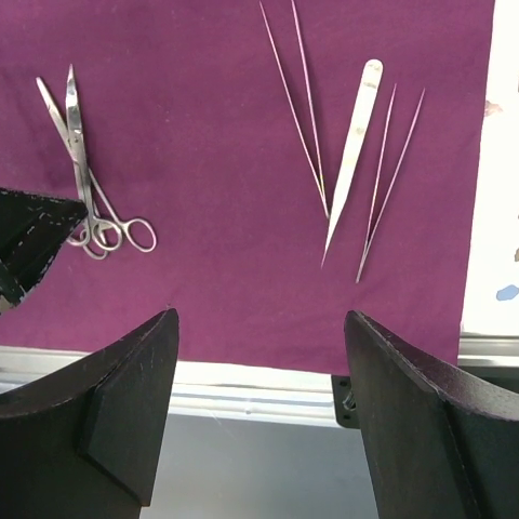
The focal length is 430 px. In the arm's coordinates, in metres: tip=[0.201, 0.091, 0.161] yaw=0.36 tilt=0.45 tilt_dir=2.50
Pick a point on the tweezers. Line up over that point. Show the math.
Tweezers: at (351, 157)
Spot straight below the gripper: (320, 186)
Offset right in the picture ≈ 0.018 m
Offset up in the picture ≈ 0.020 m
Picture right, in the arm's axes = (cos(yaw), sin(yaw)) = (cos(0.36), sin(0.36)) = (0.936, 0.352)
Picture up, in the arm's axes = (-sin(yaw), cos(yaw)) = (-0.352, 0.936)
Move = offset right × picture right + offset up × picture up = 0.018 × (0.936, 0.352) + 0.020 × (-0.352, 0.936) = (0.010, 0.025) m
Goal = tip + move = (0.201, 0.091) + (0.010, 0.025) = (0.211, 0.116) m
Distance to move = √(0.010² + 0.025²) = 0.027 m
Already lined up (within 0.02 m)? 0.027 ≥ 0.02, so no
